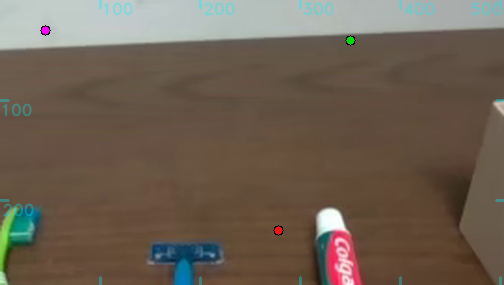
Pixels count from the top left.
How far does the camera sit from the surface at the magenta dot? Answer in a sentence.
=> The camera depth at the surface at the magenta dot is 57.0 cm.
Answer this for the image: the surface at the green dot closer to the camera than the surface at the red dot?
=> no
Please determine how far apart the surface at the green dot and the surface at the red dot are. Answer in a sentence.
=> A straight line from the surface at the green dot to the surface at the red dot would be 31.5 cm long.
